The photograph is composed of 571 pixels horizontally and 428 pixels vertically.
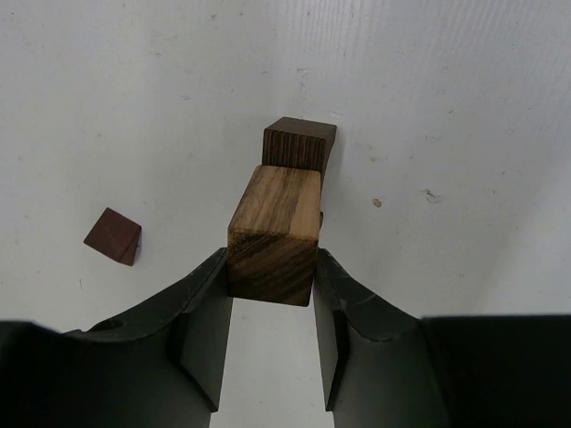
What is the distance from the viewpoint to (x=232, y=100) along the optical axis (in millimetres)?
195

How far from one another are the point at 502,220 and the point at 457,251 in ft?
0.090

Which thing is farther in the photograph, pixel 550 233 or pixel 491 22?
pixel 550 233

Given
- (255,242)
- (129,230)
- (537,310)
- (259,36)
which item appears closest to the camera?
(255,242)

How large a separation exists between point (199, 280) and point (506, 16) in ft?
0.517

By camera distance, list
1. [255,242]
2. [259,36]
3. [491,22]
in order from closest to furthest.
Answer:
[255,242], [491,22], [259,36]

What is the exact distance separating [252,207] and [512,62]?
0.414 ft

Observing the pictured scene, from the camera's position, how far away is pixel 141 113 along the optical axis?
0.214 meters

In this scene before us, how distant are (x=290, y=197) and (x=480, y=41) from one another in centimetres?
10.5

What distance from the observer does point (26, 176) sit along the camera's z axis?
0.866 ft

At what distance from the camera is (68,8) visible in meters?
0.199

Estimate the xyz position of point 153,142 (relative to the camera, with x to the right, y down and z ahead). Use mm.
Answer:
(-80, -43, 221)

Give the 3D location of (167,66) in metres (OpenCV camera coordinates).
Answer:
(-0.064, -0.080, 0.197)

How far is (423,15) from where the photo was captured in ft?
0.508

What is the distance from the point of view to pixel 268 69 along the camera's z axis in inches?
7.19

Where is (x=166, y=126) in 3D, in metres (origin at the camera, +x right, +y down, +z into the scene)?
(-0.070, -0.052, 0.213)

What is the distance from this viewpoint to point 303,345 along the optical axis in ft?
0.854

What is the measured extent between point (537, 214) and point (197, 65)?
0.615 ft

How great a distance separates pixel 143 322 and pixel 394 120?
14.7cm

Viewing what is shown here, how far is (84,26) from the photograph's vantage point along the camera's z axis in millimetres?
200

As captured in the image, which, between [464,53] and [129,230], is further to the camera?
[129,230]

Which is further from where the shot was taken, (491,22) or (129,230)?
(129,230)

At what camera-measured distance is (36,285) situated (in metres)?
0.319
